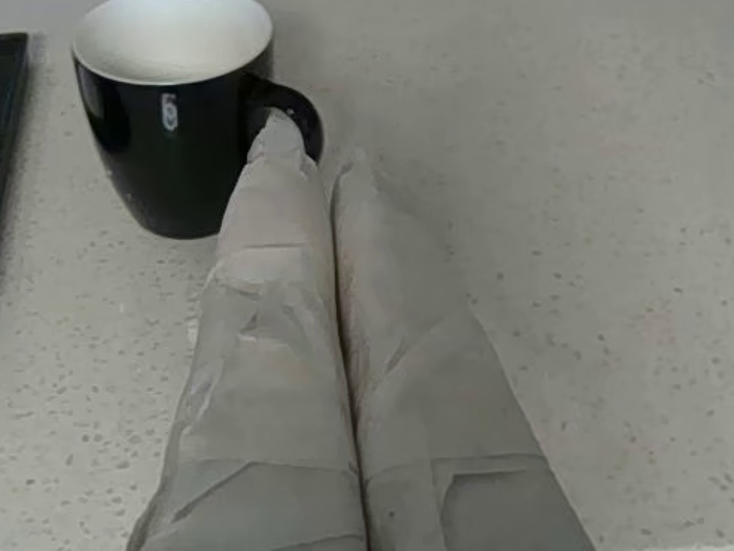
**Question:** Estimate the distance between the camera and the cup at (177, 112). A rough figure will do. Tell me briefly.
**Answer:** Roughly 36 centimetres from the viewpoint.

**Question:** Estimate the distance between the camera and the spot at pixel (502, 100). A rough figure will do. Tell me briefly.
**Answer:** Roughly 50 centimetres from the viewpoint.

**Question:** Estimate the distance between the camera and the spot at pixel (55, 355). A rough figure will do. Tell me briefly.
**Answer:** Roughly 36 centimetres from the viewpoint.

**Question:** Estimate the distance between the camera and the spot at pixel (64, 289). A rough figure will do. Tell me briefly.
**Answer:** Roughly 39 centimetres from the viewpoint.

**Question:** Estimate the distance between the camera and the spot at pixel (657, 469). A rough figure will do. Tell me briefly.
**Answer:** Roughly 34 centimetres from the viewpoint.

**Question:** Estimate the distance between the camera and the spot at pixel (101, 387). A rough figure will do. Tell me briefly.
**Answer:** Roughly 35 centimetres from the viewpoint.

